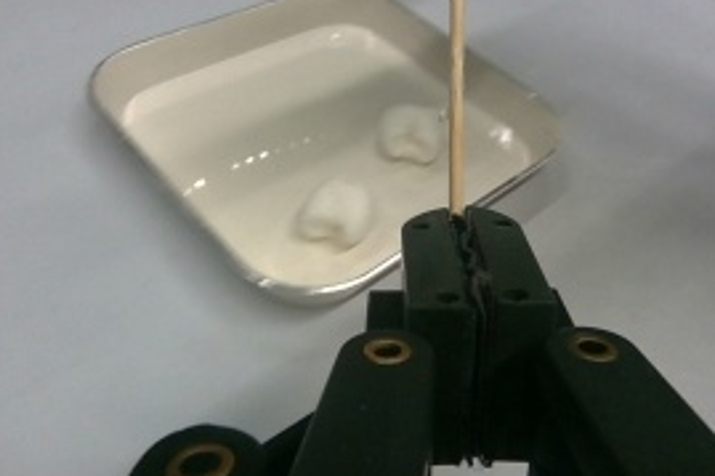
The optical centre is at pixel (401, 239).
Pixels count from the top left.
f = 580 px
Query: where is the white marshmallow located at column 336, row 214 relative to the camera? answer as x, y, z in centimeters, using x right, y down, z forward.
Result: (-2.4, -1.0, 21.3)
